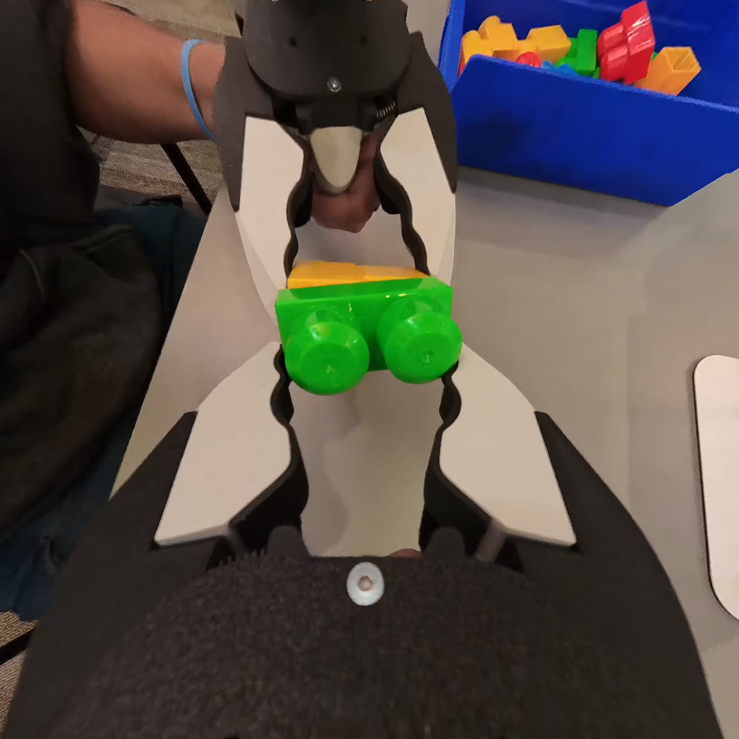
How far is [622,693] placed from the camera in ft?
0.129

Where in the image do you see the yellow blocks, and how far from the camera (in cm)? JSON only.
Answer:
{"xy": [351, 272], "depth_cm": 13.7}

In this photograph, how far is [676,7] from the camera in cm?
33.0

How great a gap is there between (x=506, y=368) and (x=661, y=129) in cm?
23.8

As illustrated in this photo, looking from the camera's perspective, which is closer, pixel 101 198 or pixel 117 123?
pixel 117 123

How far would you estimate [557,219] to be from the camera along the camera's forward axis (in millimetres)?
331

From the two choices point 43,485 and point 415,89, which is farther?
point 43,485

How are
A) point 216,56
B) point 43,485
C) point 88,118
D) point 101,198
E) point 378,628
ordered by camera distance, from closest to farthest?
point 378,628, point 216,56, point 88,118, point 43,485, point 101,198

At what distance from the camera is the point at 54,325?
13.52 inches

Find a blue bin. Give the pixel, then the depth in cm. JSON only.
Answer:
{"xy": [599, 132], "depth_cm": 27.6}

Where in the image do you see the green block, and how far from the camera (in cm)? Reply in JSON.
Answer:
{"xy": [360, 308], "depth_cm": 11.0}

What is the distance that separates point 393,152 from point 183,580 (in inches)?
6.67

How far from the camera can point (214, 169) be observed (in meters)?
1.159

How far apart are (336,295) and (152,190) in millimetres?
1412

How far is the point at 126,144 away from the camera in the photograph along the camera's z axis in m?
1.146

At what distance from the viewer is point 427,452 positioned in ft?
0.864

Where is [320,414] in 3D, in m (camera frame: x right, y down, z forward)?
(-0.041, 0.038, 0.264)

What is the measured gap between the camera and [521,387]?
284 mm

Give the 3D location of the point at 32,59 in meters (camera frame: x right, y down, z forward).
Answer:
(-0.249, -0.229, 0.229)

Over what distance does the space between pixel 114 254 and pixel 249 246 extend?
365 millimetres
